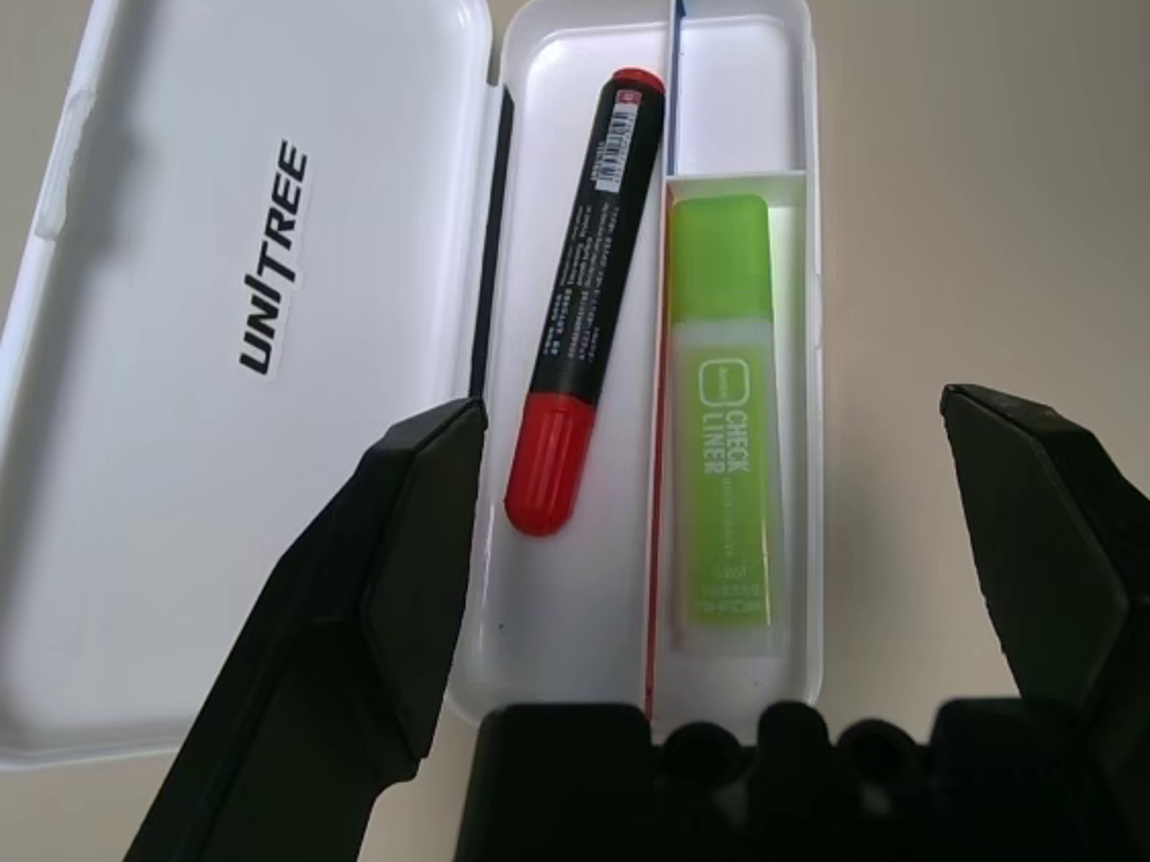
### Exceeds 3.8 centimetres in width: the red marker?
No

